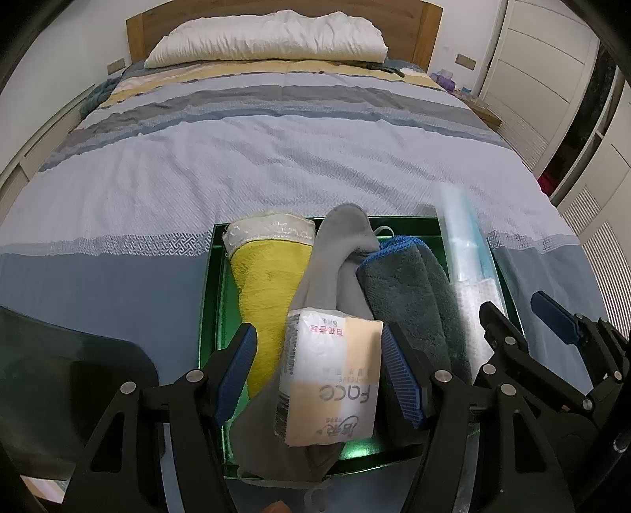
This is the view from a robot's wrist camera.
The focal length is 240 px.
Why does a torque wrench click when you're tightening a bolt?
It clicks to signal that the preset torque has been reached.
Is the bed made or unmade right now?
The bed is made, with the cover spread flat over it.
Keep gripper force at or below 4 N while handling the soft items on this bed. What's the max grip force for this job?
4 N
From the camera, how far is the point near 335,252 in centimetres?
18.9
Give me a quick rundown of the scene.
A shiny green tray holding several cloths and a small plastic-wrapped pack sits on a bed with a striped cover. Black gripper arms reach in from the bottom and right side of the view. A pillow rests by the wooden headboard, and there are white louvered doors on the right.
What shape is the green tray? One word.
Rectangular
